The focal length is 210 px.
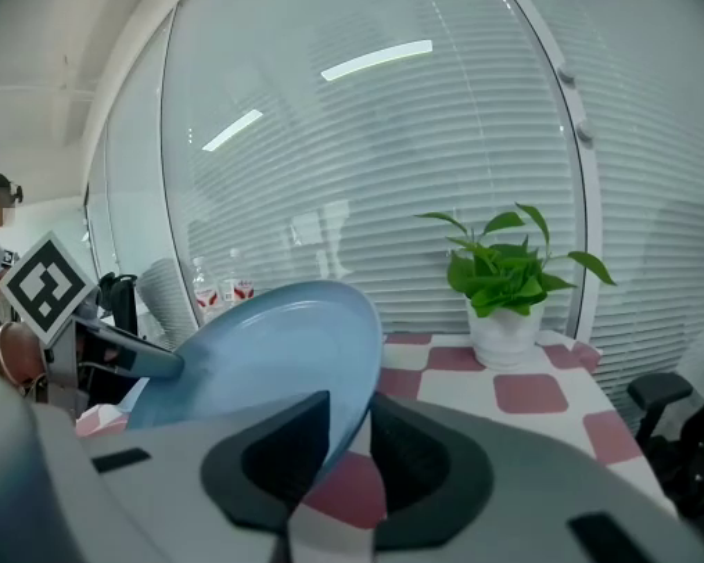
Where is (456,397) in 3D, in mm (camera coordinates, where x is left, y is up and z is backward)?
(-121, -133, -206)

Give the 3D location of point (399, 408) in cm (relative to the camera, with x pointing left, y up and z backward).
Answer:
(-2.0, -5.5, -8.0)

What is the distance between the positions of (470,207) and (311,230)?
311 mm

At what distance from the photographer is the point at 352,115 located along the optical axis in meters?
0.34

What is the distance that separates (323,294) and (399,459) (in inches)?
6.09

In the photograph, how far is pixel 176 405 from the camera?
0.444 feet

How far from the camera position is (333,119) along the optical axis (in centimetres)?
35.1

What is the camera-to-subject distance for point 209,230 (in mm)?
551

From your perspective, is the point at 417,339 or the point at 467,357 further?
the point at 417,339

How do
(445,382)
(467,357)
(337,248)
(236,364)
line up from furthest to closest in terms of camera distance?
(337,248) > (467,357) > (445,382) > (236,364)

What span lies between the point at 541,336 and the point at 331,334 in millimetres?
345

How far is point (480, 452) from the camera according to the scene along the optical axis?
4.5cm

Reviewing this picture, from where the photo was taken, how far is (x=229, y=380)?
0.542 ft

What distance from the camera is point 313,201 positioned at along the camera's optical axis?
417 millimetres

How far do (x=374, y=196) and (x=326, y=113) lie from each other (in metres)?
0.20

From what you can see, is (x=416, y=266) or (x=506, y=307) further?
(x=416, y=266)

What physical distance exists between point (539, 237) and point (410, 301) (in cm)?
25.1

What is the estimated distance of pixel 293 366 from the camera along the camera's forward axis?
15.7 centimetres

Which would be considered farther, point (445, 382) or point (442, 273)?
point (442, 273)

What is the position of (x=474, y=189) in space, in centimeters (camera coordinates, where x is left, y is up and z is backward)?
(-20.4, 15.7, -30.6)

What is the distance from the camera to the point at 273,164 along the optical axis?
42.3 cm

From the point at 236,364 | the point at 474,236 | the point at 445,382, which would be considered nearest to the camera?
the point at 236,364

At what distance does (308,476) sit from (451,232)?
1.221 feet
